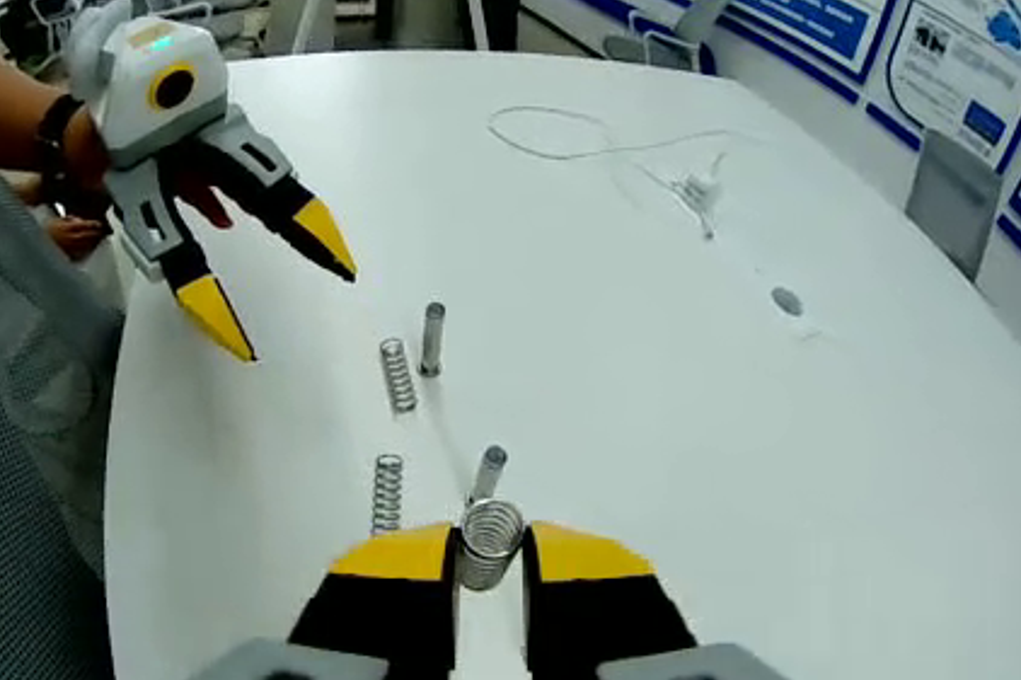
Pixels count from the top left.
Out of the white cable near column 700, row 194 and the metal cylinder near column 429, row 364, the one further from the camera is the white cable.
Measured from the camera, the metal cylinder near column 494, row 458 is 23.7 cm away.
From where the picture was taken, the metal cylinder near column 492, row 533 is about 12.0 cm away.
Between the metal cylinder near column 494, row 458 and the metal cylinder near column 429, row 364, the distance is 11.0 cm.
